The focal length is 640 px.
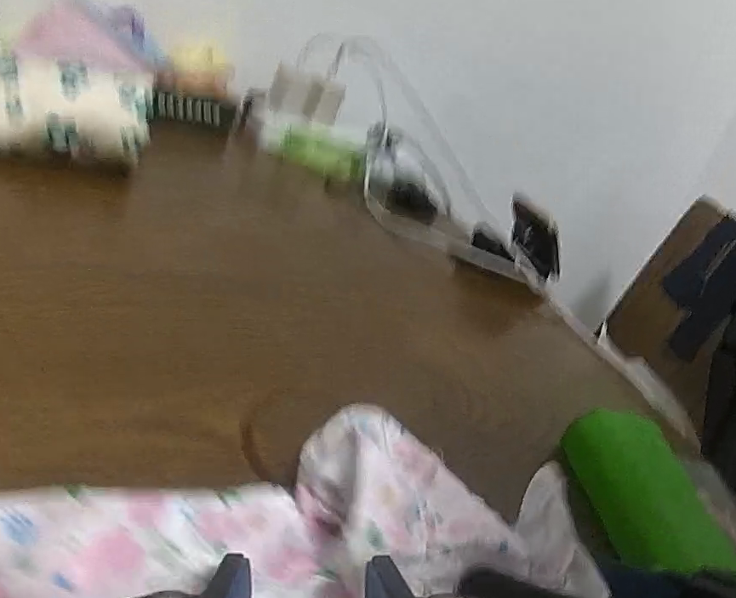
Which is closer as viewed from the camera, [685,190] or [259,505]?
[259,505]

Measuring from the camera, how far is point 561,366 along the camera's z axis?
1.547 ft

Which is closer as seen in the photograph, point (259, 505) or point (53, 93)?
point (259, 505)

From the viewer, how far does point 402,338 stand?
0.392 m

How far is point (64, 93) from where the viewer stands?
0.407m

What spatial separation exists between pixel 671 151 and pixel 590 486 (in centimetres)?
100.0

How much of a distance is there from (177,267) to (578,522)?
0.861 ft

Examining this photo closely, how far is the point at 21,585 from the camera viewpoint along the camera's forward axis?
14.4 centimetres

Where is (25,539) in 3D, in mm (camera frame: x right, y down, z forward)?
(-102, 68, 158)

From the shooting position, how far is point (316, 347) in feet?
1.114

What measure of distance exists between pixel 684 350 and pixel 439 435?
2.222 feet

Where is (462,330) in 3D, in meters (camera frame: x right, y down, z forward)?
(0.067, 0.021, 0.444)

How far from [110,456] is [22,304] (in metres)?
0.106

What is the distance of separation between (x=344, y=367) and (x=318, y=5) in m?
0.560

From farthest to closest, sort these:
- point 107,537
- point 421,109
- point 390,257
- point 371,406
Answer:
point 421,109 > point 390,257 > point 371,406 > point 107,537

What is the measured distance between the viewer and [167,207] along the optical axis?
1.403ft

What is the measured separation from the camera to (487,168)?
958 mm

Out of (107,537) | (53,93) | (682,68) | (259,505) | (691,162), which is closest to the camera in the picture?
(107,537)

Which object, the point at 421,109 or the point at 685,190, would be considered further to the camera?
the point at 685,190

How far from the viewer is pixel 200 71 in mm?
659

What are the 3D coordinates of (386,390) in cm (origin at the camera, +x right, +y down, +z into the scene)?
(1.0, 4.8, 33.0)

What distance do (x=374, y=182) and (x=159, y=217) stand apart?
1.023 feet

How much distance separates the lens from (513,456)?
12.86 inches
